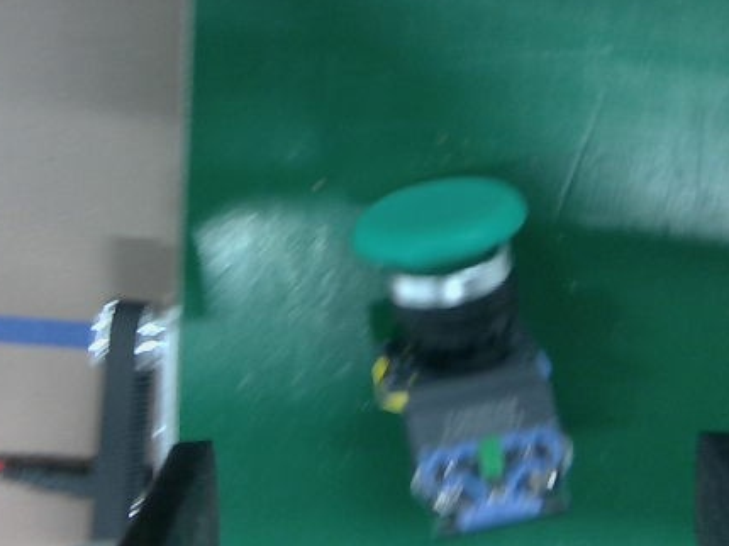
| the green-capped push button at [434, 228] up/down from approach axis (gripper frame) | up: 4.2 cm |
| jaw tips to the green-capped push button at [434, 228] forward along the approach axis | 2.5 cm |
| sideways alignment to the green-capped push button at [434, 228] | left: 0.2 cm |
